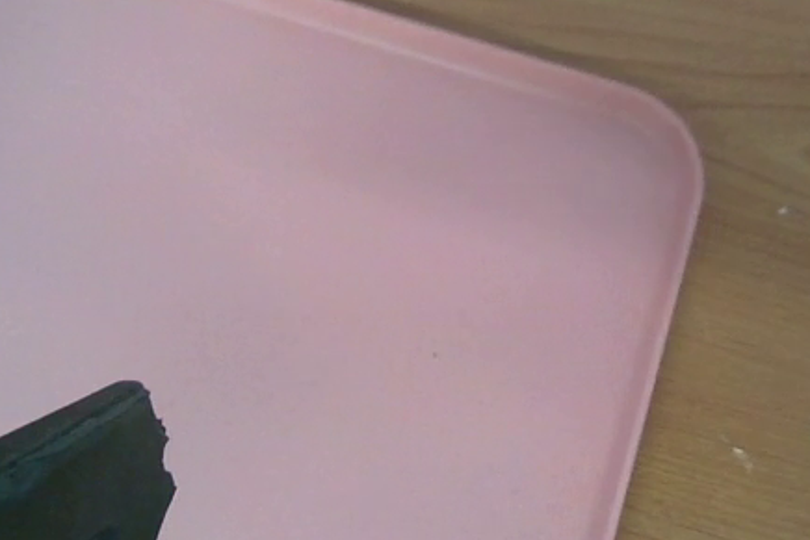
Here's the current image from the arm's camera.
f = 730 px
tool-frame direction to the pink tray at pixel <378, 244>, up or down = down
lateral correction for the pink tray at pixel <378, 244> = left
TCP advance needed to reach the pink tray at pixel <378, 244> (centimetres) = 14.5
